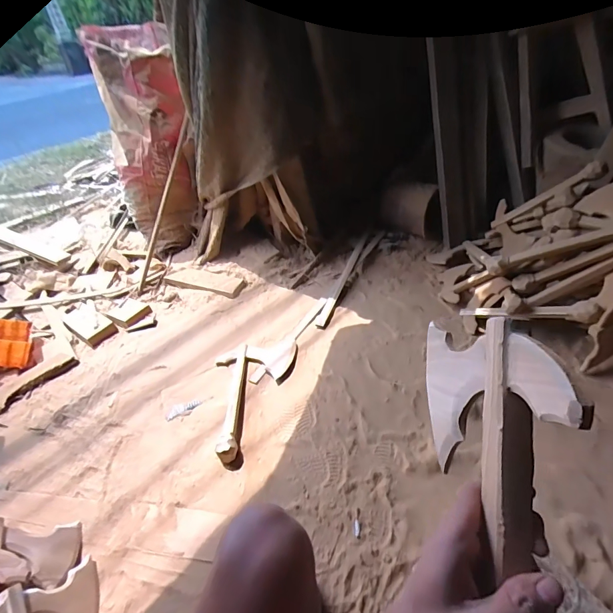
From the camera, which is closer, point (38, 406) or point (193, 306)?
point (38, 406)

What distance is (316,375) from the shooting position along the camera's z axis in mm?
1108

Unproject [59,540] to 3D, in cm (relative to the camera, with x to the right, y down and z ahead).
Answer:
(-49.6, 46.9, 76.4)

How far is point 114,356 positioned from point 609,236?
1466 mm

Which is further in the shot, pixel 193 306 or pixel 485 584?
pixel 193 306

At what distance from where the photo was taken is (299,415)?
3.352ft

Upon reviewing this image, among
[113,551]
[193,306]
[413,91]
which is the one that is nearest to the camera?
[113,551]

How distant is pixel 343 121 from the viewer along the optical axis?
1.426 metres

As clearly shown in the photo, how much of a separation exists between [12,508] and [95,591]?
11.86 inches

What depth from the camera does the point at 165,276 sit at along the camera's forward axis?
1.520 m

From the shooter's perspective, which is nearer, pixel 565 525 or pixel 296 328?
pixel 565 525

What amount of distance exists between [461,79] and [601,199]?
1.918 feet

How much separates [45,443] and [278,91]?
1.211 meters

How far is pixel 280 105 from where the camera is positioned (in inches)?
48.57

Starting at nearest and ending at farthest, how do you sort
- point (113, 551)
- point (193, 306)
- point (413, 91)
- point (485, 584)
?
point (485, 584), point (113, 551), point (193, 306), point (413, 91)

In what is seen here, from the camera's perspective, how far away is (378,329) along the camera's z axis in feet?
4.055

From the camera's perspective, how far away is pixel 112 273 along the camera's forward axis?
1.568 metres

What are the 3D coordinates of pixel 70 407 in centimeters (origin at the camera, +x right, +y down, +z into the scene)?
(-66.0, 28.3, 106.7)

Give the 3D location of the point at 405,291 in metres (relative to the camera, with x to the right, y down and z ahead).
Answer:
(0.360, -0.055, 1.386)

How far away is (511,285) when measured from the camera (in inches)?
46.10

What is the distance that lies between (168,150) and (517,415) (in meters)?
1.477

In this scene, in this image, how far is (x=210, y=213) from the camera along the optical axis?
1.506 meters

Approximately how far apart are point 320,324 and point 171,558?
0.734 m
